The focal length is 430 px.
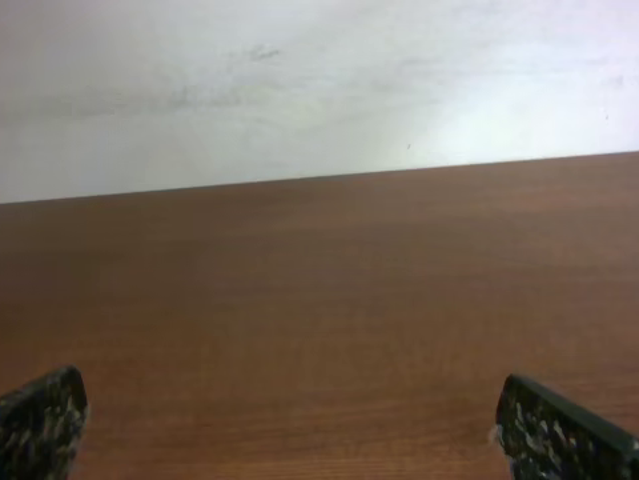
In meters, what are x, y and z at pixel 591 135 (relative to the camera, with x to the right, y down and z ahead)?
(0.372, -0.143, 0.604)

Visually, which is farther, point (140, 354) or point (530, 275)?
point (530, 275)

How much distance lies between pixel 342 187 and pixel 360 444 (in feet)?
1.223

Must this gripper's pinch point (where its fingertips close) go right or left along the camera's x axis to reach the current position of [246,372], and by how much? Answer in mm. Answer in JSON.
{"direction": "left", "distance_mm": 49}

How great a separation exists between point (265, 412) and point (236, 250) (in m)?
0.212

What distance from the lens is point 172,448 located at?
0.269 meters

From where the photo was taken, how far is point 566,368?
1.004ft

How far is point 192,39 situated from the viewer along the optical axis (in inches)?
20.34

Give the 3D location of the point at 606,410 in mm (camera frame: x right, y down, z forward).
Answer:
(180, 107, 277)

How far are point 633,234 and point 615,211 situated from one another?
1.91 inches

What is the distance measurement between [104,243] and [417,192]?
387 millimetres

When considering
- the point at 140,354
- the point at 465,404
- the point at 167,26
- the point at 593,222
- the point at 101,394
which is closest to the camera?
the point at 465,404

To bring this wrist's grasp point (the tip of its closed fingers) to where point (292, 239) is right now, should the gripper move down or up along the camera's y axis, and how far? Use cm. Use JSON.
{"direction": "up", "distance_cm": 3.5}

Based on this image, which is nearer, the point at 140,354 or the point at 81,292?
the point at 140,354

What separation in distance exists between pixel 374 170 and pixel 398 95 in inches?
4.16

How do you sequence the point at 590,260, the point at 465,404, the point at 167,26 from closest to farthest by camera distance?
the point at 465,404 < the point at 590,260 < the point at 167,26

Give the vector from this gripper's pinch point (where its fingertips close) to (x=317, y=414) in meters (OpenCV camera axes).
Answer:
(0.004, 0.081, 0.191)

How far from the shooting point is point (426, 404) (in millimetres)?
287

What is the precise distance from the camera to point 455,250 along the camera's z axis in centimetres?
43.9

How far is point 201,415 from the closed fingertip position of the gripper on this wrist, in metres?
0.225

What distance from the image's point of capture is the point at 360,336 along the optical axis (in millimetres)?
344

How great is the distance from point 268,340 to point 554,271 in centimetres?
26.6

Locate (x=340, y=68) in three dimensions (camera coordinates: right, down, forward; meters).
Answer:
(0.025, -0.215, 0.543)

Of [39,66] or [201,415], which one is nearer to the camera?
[201,415]

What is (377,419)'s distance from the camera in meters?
0.280

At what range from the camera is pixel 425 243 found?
0.454 m

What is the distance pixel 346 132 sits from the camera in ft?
1.926
